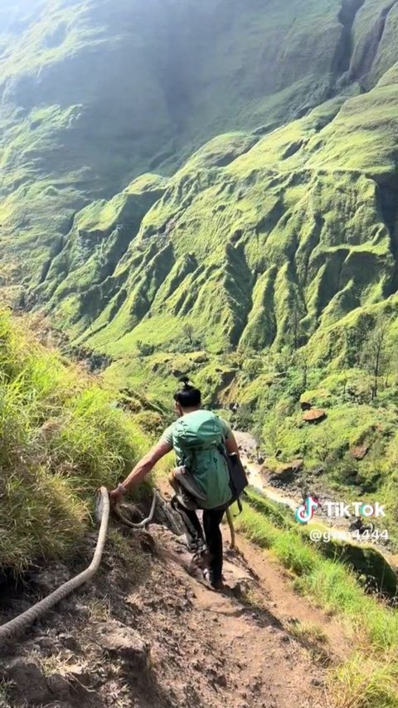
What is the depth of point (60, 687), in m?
3.150
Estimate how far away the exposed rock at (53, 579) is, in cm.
404.7
